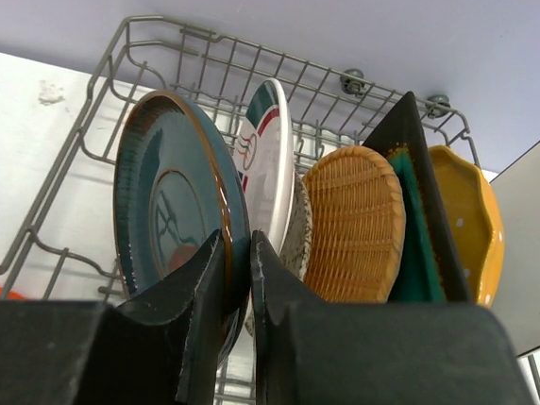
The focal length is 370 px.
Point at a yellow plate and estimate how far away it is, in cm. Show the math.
Pixel: (468, 198)
Edge pixels: (456, 155), (495, 294)
Apparent size = √((495 − 456)² + (294 − 155)²) = 144 px
True size ≈ 10.8 cm
Depth = focal length × true size / apparent size = 370 × 10.8 / 144 = 27.8 cm
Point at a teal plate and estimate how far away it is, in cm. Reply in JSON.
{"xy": [177, 189], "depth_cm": 20.0}
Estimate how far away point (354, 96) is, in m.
0.478
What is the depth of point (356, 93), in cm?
46.3
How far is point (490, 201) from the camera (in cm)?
25.5
